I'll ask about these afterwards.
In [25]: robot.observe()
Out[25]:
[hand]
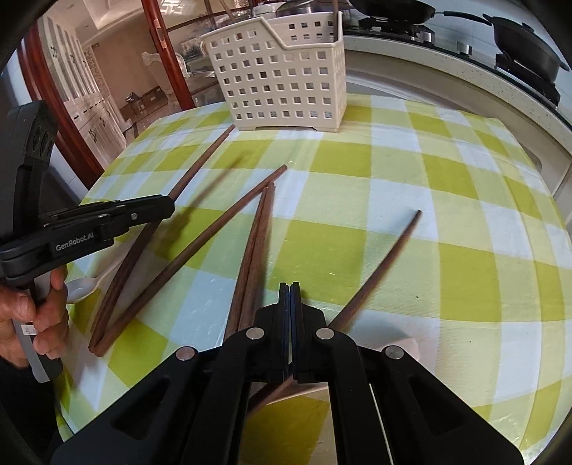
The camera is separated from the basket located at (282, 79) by 193 millimeters.
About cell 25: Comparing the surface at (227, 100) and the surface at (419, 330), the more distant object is the surface at (227, 100).
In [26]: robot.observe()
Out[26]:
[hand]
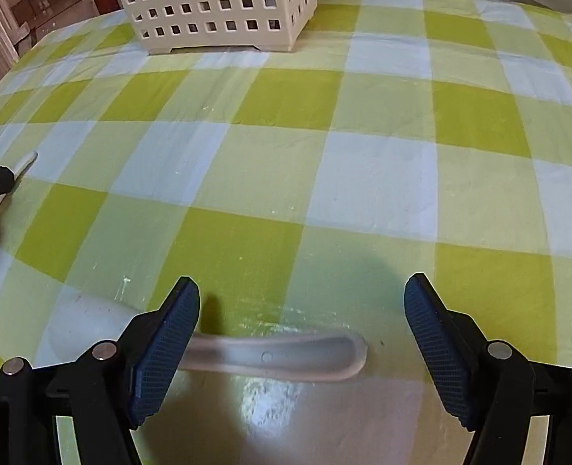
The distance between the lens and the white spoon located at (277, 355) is 120 millimeters.
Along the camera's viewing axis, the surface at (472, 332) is 81 millimeters out.
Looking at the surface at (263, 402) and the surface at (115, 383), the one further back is the surface at (263, 402).
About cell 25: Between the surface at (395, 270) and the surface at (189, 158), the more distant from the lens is the surface at (189, 158).
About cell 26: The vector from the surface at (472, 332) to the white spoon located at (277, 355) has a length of 69 millimeters.
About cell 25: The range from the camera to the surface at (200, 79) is 1079 millimeters.
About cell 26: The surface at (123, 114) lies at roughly 212 millimeters from the camera.
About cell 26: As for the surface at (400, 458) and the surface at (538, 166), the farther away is the surface at (538, 166).
